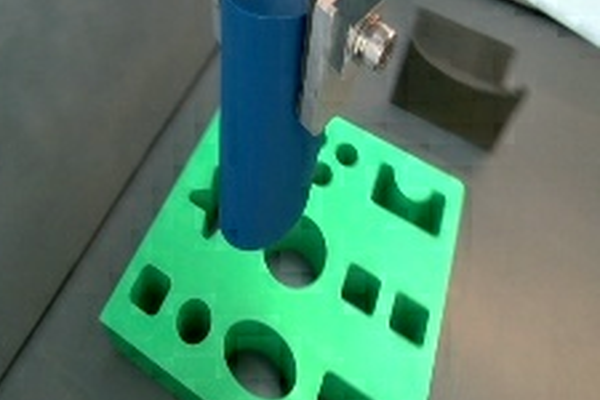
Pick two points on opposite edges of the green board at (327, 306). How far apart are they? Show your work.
Real span ≈ 22.9 cm
Endpoints: (159, 217), (434, 364)
Span in the image = √((434 − 159)² + (364 − 217)²) = 312 px
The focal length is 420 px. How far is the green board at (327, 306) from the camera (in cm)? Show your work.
Distance from the camera = focal length × real span / span in the image = 420 × 22.9 / 312 = 30.8 cm
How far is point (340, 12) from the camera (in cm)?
10.8
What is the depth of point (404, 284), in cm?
33.1
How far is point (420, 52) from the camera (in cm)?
43.7
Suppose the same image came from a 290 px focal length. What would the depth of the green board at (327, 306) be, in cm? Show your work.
Distance from the camera = focal length × real span / span in the image = 290 × 22.9 / 312 = 21.3 cm
